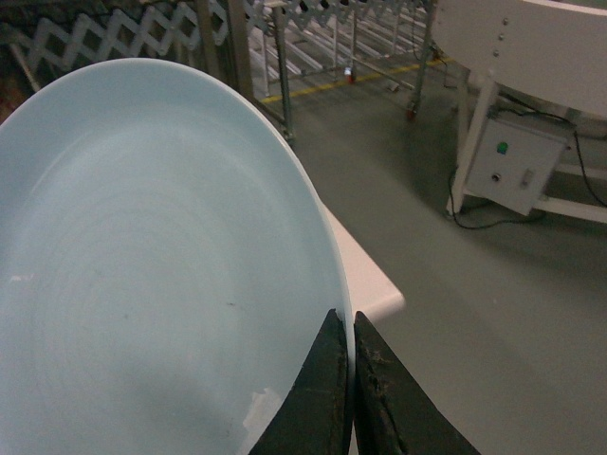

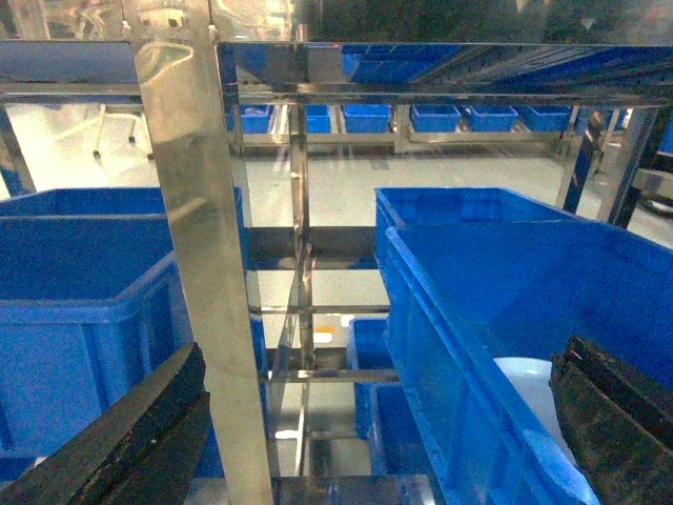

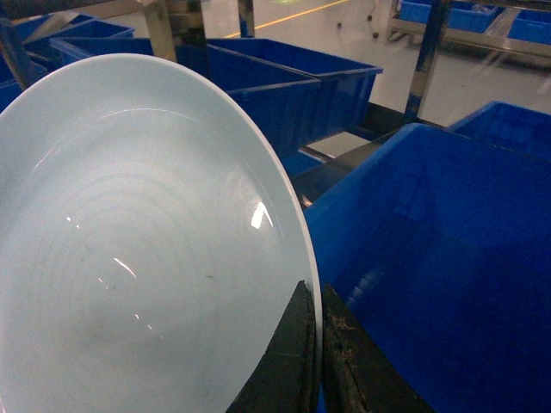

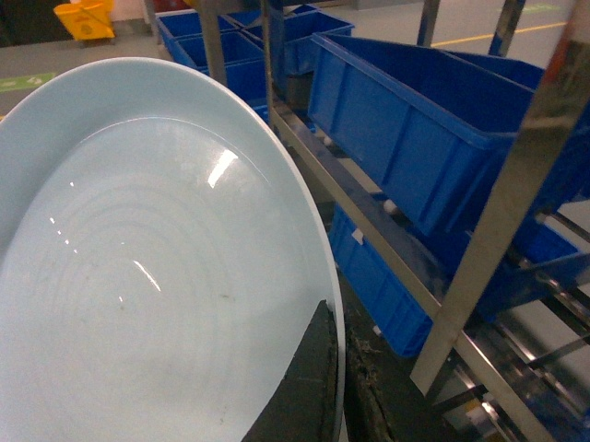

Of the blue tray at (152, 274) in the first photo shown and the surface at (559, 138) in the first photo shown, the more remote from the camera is the surface at (559, 138) in the first photo shown.
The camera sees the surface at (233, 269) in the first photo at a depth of 12.3cm.
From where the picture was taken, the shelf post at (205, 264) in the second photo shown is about 23.0cm away.
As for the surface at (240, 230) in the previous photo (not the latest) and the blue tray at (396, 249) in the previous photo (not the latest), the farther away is the blue tray at (396, 249) in the previous photo (not the latest).
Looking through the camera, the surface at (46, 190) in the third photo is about 14.1cm away.
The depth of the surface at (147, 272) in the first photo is 13.4cm.
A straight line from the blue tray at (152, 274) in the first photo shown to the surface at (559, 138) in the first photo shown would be 146.6cm long.
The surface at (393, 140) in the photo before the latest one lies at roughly 45.4cm from the camera.
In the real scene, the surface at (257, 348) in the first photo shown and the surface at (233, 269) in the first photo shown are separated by 2.7cm, point to point.
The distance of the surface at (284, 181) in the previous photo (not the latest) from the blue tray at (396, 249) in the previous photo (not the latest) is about 47.1cm.
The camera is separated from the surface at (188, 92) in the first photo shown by 11.9cm.
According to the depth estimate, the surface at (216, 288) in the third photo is 11.6cm from the camera.
